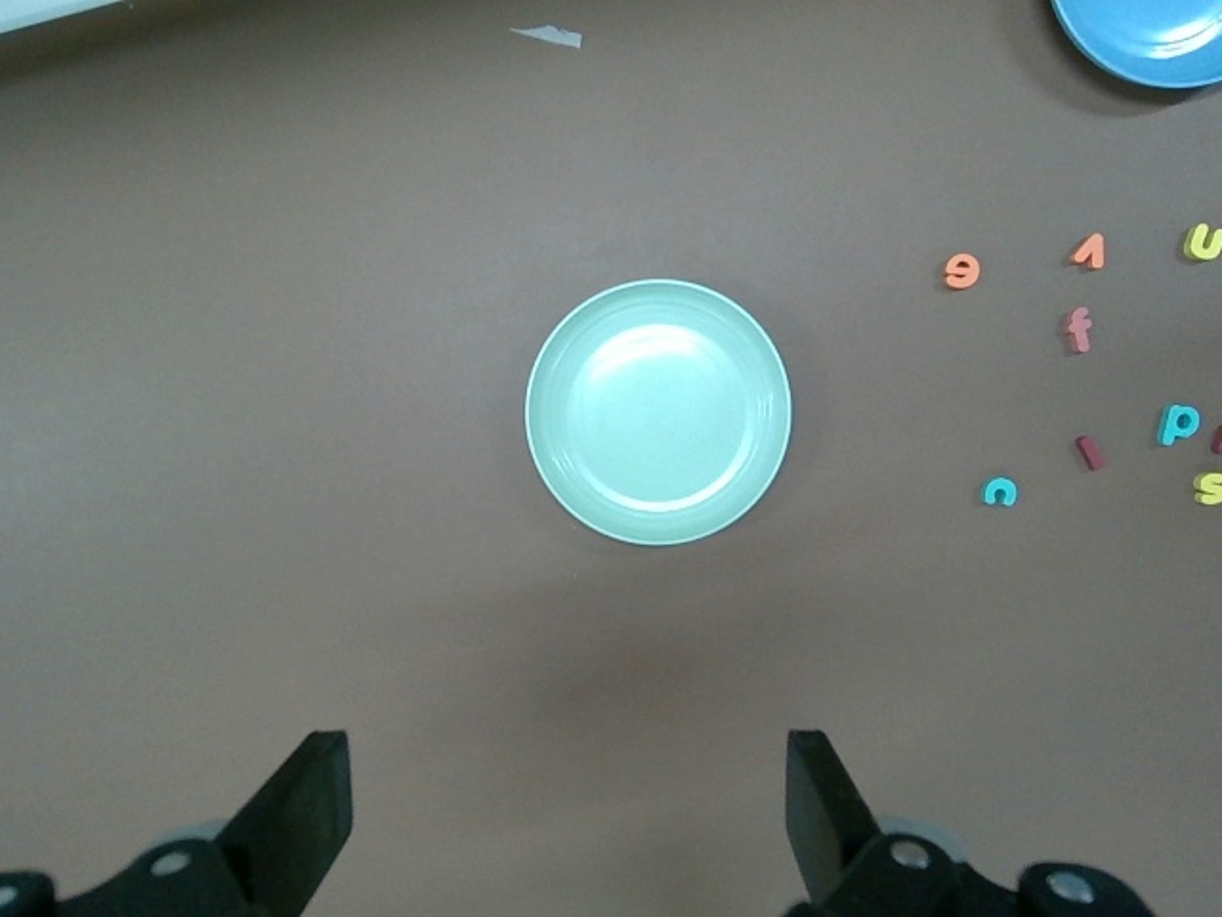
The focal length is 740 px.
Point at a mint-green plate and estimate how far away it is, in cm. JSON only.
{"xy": [659, 386], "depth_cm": 56.5}
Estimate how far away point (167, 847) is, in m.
0.105
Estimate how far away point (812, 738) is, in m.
0.139
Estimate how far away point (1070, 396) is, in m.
0.568
